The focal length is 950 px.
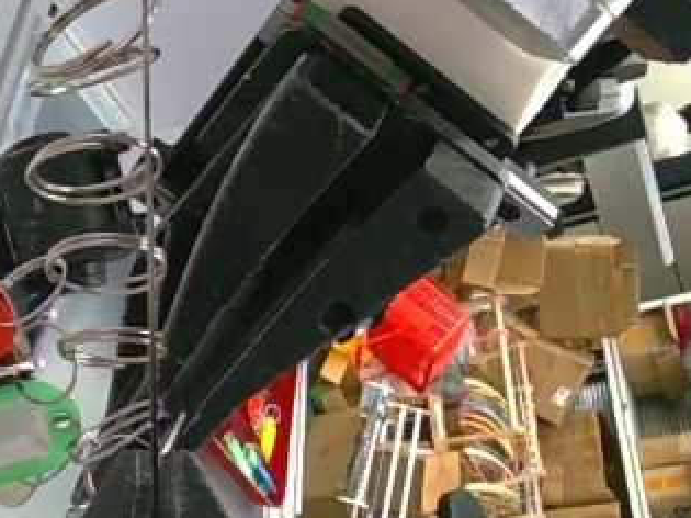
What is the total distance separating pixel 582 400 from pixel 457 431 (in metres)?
0.782

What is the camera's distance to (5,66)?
706 mm

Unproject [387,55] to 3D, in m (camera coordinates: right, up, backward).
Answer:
(0.008, 0.044, -0.215)

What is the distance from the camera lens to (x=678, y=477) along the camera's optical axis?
407.1 centimetres

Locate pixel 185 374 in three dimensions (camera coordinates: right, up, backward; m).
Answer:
(-0.039, -0.028, -0.224)

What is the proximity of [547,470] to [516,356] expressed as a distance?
0.476 meters

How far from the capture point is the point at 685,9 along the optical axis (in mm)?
178

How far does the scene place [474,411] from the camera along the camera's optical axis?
3.826 meters

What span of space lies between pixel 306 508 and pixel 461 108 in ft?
9.562

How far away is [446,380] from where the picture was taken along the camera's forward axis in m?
3.888

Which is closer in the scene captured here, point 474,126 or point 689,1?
point 689,1

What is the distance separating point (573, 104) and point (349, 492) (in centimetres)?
274.0

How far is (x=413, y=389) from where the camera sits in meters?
3.618

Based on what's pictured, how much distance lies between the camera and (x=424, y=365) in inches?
140.88

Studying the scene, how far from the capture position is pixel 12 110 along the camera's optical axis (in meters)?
0.698

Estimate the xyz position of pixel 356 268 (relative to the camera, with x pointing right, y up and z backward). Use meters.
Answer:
(0.002, -0.003, -0.220)

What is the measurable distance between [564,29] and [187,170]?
119mm

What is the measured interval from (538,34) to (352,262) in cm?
6.9

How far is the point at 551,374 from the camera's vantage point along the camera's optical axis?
13.665 feet
